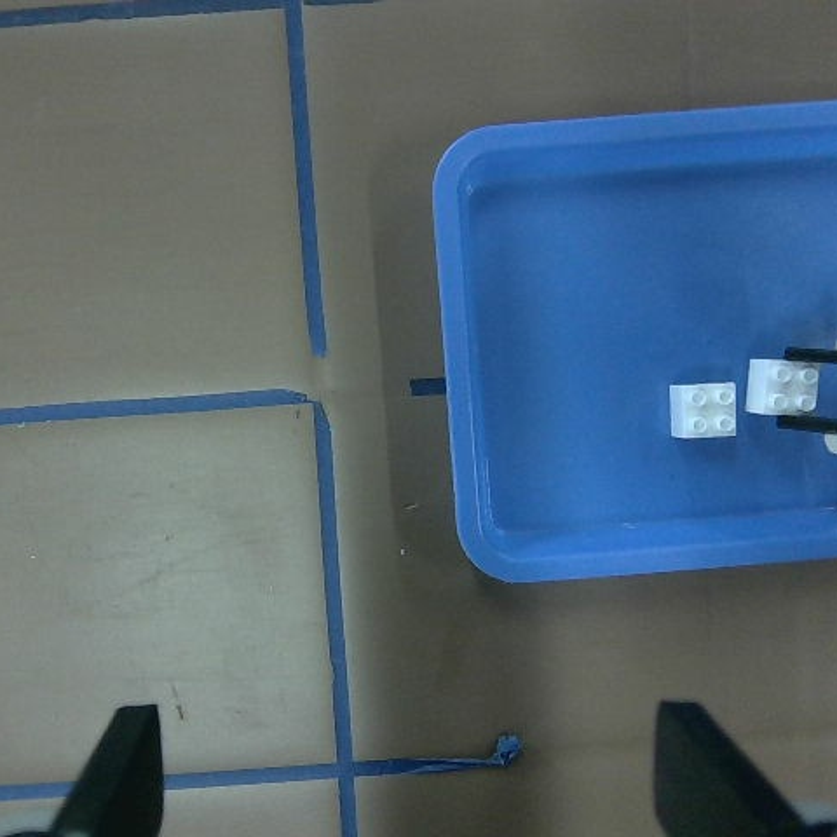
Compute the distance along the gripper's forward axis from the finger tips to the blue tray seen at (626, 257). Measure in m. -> about 0.349 m
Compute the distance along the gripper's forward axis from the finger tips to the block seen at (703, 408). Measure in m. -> about 0.325 m
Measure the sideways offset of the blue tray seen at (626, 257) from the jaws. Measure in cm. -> 15.8 cm to the right
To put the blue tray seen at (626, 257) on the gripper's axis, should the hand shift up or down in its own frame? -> up
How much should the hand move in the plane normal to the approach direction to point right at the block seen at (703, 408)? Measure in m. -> 0.198 m to the right and 0.031 m up
